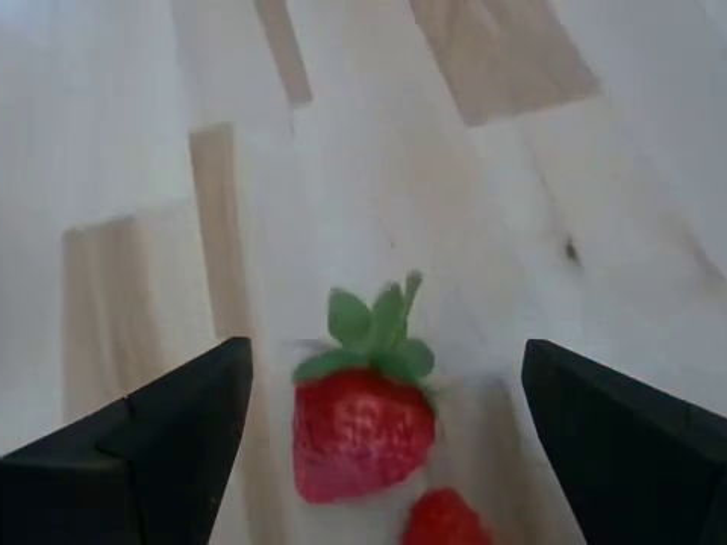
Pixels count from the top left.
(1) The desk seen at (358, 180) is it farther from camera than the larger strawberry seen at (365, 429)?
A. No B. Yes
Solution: B
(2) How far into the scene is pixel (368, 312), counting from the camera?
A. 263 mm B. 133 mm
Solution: B
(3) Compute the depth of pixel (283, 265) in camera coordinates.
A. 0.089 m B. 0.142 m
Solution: B
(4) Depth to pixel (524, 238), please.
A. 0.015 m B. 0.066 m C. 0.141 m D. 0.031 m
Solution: C
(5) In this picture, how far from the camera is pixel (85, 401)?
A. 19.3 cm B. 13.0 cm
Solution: B
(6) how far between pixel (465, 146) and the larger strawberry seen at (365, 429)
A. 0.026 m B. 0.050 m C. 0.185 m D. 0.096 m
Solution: D
